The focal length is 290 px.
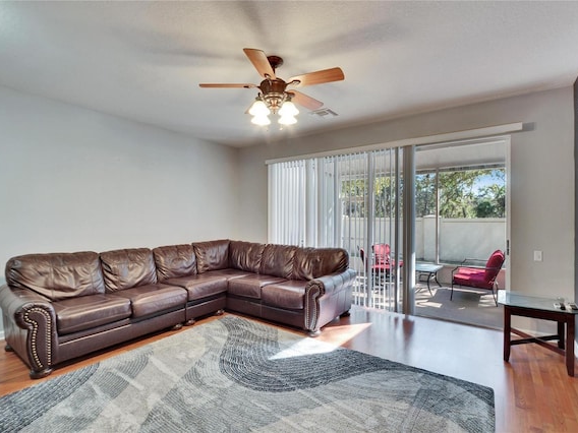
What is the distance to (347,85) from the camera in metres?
3.13

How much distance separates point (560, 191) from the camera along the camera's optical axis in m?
3.04

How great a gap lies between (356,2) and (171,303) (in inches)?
134

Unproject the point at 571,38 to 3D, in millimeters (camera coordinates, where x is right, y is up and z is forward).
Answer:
(2195, 1386, 2197)

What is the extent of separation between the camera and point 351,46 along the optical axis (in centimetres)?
239

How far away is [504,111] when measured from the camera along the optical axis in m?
3.34

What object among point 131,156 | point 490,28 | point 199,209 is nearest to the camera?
point 490,28

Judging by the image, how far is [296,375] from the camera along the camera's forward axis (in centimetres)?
248

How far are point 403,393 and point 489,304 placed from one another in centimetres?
330

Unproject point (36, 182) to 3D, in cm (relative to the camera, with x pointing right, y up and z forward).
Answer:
(-296, 40, 355)

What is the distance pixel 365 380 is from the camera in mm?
2361

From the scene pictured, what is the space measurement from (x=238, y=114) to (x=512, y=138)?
3413mm

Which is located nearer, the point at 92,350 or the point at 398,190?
the point at 92,350

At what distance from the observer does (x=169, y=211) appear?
4891mm

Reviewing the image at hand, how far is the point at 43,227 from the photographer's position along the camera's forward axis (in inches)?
142

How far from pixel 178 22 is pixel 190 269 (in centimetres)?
326

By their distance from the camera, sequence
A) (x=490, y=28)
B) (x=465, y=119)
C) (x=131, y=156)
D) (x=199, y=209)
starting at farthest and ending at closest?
(x=199, y=209), (x=131, y=156), (x=465, y=119), (x=490, y=28)

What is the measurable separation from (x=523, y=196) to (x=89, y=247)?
539cm

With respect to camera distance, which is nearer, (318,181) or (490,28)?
(490,28)

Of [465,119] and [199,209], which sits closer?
[465,119]

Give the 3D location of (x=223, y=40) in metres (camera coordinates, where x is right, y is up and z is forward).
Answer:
(-0.51, 1.39, 2.33)

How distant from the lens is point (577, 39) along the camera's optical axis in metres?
2.20

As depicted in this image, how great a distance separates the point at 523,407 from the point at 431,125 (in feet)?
10.3
